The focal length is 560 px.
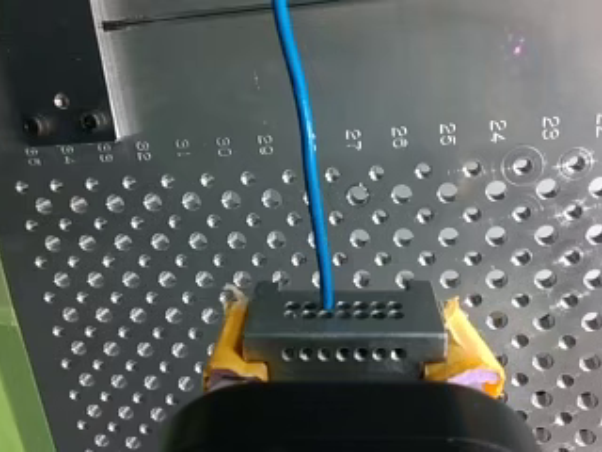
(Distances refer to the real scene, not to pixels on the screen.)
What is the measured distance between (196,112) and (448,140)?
4.42 inches

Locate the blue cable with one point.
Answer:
(309, 161)

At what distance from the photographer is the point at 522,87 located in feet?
0.728

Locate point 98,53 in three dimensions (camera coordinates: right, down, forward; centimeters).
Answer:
(-8.9, -7.6, 26.0)

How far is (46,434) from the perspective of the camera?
13.54 inches

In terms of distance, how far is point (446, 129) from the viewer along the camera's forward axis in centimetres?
23.4

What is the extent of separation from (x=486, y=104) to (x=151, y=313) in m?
0.193

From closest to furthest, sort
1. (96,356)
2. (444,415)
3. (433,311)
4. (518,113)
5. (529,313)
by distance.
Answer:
1. (444,415)
2. (433,311)
3. (518,113)
4. (529,313)
5. (96,356)

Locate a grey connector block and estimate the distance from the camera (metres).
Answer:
[343, 319], 0.110 metres

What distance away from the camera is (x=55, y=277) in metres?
0.307

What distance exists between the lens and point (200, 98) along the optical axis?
0.845ft

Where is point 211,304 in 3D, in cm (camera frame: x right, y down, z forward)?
(-4.5, 3.9, 28.8)

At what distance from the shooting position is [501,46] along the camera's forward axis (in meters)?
0.219

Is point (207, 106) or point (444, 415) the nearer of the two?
point (444, 415)

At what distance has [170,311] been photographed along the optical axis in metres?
0.297

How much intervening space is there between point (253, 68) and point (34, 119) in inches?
4.20

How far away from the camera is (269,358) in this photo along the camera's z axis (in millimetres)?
109

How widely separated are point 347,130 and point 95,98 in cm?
11.6

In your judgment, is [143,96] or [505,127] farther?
[143,96]
